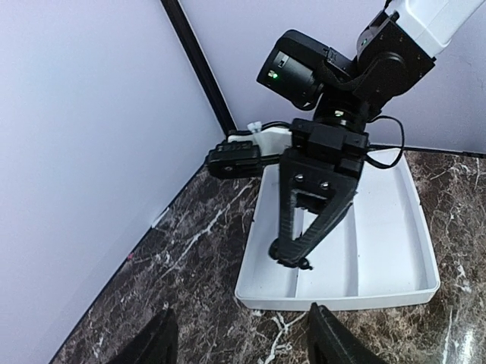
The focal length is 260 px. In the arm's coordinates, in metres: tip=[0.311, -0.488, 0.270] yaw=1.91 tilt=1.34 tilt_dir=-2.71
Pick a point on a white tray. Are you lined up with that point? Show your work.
White tray: pixel (375, 262)
Spot straight below the gripper: below the image
Gap right in the image ≈ 0.111 m
Gap up in the image ≈ 0.145 m
Image right, in the arm's axes = (cos(yaw), sin(yaw)) = (cos(1.91), sin(1.91)) = (-0.333, 0.943)
Image up, in the arm's axes = (-sin(yaw), cos(yaw)) = (-0.943, -0.333)
Move = gap right × image right + gap up × image up = 0.111 × (-0.333, 0.943) + 0.145 × (-0.943, -0.333) = (-0.174, 0.056) m
Target = tip + move = (0.311, -0.488) + (-0.174, 0.056) = (0.137, -0.432) m
Distance to move = √((-0.174)² + 0.056²) = 0.183 m
Lined up (within 0.02 m)? 0.183 ≥ 0.02, so no
